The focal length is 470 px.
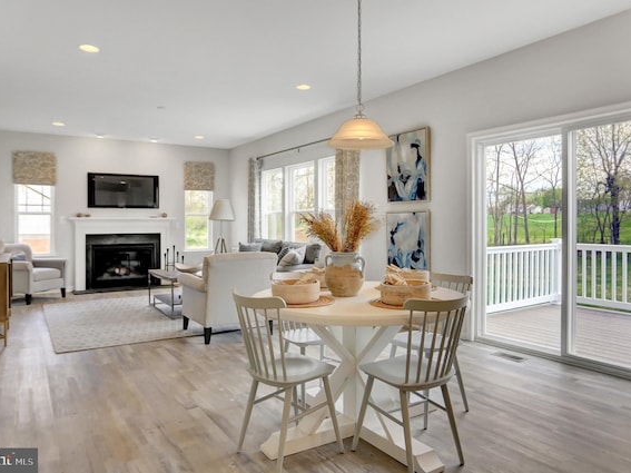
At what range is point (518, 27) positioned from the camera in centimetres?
362

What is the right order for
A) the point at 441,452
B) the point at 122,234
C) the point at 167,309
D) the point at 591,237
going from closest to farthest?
the point at 441,452 < the point at 591,237 < the point at 167,309 < the point at 122,234

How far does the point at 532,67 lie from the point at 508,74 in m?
0.24

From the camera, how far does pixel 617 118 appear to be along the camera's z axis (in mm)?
3492

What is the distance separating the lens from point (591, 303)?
12.5 ft

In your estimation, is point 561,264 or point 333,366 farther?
point 561,264

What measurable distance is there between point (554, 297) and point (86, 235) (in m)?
7.42

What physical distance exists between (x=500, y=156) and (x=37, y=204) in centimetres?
740

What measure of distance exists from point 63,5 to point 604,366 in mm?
4777

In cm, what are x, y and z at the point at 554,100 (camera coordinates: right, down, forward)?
(197, -112, 383)

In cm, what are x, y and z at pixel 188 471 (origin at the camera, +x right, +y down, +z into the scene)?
(-60, 111, 221)

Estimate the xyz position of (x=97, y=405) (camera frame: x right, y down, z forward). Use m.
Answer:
(-1.41, 1.10, 3.03)

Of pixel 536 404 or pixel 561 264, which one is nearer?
pixel 536 404

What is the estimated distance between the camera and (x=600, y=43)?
352 centimetres

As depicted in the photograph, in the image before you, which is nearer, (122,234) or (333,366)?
(333,366)

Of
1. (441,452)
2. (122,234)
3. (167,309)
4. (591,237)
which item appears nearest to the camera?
(441,452)

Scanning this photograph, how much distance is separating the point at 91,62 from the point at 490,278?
15.1 ft

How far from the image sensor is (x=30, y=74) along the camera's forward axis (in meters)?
4.78

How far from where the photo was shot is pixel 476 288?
4.59 m

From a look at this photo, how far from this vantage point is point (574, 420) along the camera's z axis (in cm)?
274

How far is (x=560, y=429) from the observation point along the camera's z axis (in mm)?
2626

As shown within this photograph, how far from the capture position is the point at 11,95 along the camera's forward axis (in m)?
5.55

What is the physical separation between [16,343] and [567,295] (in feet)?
16.8
